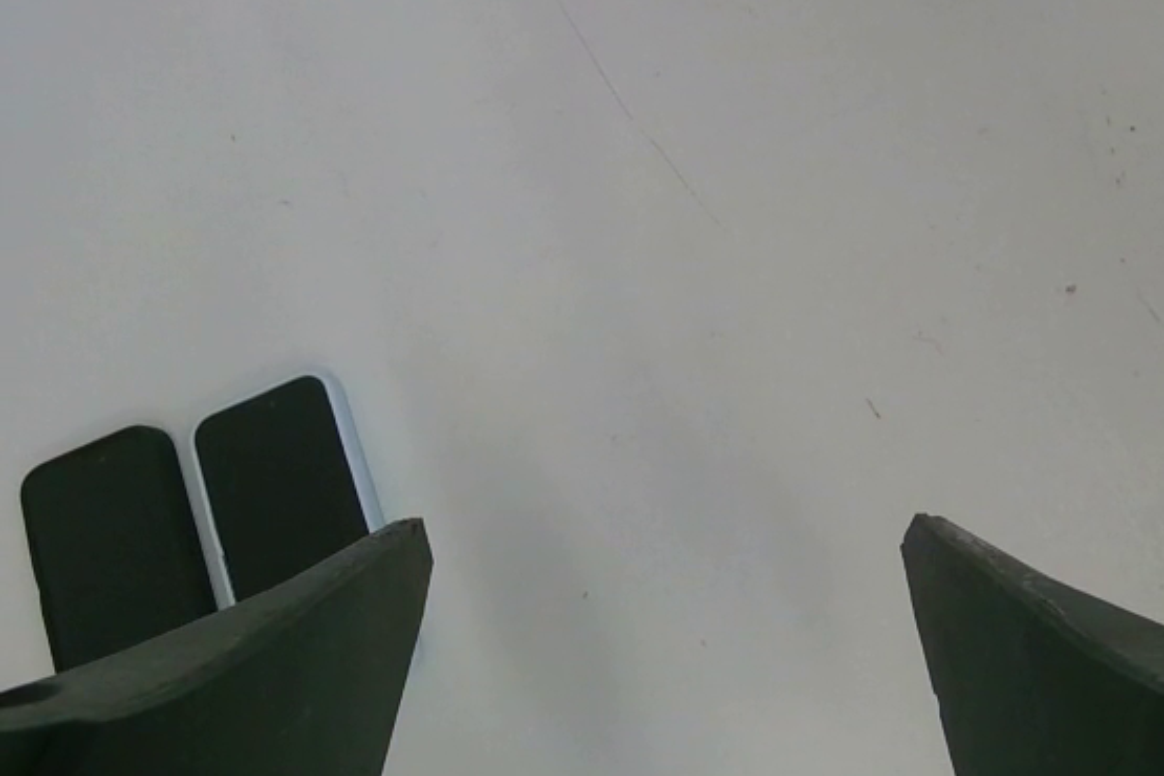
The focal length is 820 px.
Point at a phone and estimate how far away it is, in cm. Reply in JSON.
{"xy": [114, 544], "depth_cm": 37.7}
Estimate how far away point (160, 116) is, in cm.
43.5
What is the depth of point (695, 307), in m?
0.38
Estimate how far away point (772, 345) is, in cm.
37.6
